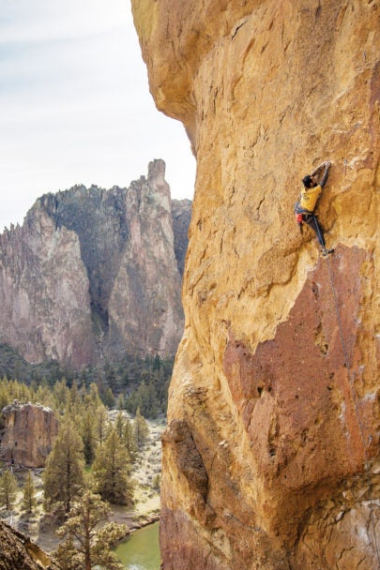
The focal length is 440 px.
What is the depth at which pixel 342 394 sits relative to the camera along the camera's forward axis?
18.8 feet

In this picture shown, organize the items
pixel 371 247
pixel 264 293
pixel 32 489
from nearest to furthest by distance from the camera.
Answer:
1. pixel 371 247
2. pixel 264 293
3. pixel 32 489

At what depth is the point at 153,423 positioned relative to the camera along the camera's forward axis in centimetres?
7803

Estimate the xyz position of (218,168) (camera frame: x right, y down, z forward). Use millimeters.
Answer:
(541, -2335, 8734)

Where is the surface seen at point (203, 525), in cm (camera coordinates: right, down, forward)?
(21, 434, 801)

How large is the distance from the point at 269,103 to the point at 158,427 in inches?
2889

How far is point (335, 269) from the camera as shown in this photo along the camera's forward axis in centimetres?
586

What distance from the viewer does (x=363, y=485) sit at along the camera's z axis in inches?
227

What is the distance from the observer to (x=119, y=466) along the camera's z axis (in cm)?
4205

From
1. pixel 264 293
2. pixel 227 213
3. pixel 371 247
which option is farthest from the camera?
pixel 227 213

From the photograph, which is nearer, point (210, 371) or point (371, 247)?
point (371, 247)

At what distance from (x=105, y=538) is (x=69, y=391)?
62.4 m

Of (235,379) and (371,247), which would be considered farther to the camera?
(235,379)

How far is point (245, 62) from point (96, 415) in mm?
57117

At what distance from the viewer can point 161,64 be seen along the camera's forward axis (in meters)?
10.0

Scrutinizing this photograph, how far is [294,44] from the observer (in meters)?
6.65

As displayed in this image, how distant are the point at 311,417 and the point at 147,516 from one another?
39.3 m

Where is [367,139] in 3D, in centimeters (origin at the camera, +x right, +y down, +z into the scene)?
(217, -180, 554)

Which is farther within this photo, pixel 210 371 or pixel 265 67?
pixel 210 371

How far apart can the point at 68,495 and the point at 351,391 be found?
125 feet

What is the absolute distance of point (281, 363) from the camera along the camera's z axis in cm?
639

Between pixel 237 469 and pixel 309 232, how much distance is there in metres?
4.13

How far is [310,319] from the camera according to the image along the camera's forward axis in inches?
239
